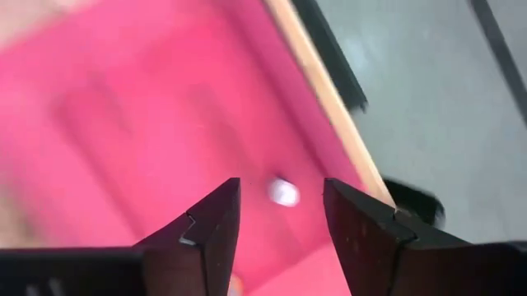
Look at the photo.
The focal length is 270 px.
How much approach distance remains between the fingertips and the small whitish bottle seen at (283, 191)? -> Approximately 8.1 cm.
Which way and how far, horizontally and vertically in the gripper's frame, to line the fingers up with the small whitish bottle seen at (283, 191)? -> 0.6 cm to the right and 4.7 cm down.
